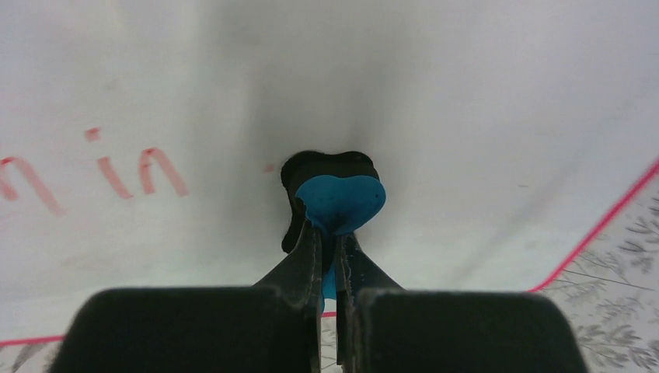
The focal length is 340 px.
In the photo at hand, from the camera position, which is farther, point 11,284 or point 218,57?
point 11,284

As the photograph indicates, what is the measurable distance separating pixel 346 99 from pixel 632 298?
0.339 m

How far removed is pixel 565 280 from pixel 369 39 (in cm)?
29.5

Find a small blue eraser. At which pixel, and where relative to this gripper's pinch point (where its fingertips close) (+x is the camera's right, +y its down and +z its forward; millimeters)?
[339, 201], offset (4, -13, -27)

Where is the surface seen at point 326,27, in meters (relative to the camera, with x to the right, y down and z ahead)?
(-0.002, -0.050, 0.103)

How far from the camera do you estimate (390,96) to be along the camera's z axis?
0.122m

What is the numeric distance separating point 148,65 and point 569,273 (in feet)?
1.127

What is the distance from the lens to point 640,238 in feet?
0.995

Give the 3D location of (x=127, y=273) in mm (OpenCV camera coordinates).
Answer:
(-108, 43, 176)

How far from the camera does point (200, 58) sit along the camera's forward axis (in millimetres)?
105

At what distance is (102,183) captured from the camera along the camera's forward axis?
131mm

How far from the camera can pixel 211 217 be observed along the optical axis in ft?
0.492

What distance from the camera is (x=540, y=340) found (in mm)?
31

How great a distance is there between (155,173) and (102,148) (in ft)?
0.064

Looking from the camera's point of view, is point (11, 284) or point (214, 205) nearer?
point (214, 205)

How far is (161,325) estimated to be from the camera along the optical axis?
3.3cm

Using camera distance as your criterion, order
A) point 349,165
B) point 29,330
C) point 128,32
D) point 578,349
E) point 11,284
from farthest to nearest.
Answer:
1. point 29,330
2. point 11,284
3. point 349,165
4. point 128,32
5. point 578,349

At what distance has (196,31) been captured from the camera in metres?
0.099
